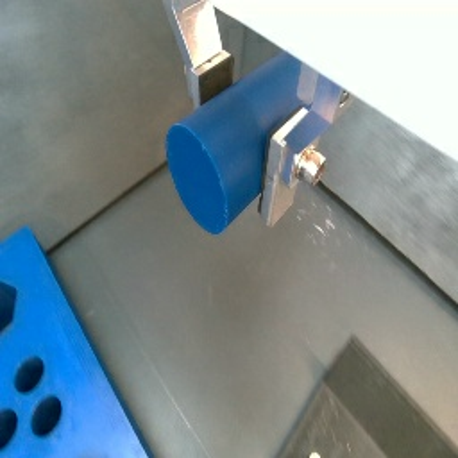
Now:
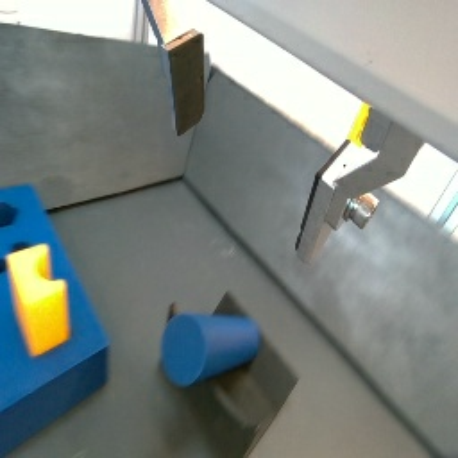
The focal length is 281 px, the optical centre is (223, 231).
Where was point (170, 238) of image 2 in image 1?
[240, 229]
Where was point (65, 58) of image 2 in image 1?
out of view
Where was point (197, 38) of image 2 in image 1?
moved
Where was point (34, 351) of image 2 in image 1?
out of view
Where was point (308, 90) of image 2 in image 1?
out of view
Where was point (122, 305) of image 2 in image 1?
[194, 382]
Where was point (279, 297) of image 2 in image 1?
[415, 294]
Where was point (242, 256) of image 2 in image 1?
[346, 229]
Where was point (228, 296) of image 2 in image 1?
[355, 349]
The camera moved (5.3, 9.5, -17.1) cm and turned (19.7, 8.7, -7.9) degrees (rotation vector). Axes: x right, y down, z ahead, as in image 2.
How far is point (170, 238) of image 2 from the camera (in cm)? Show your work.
Match in image 1: (240, 229)
Lens distortion: small
Without the rotation = (240, 229) rotated by (-19.7, -8.7, 7.9) degrees = (190, 329)
Disparity in y = 329 - 238 = 91 px
Pixels from centre = 329 - 231 = 98 px
Depth = (focal length × move down - pixels from centre × move ahead) / disparity = (281 × 9.5 - 98 × (-17.1)) / 91 = (2669.5 - (-1675.8)) / 91 = 4345.3 / 91 = 47.8 cm
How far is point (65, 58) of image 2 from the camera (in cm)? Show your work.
Match in image 1: out of view, so can't triangulate
Estimated depth ≈ 44.4 cm
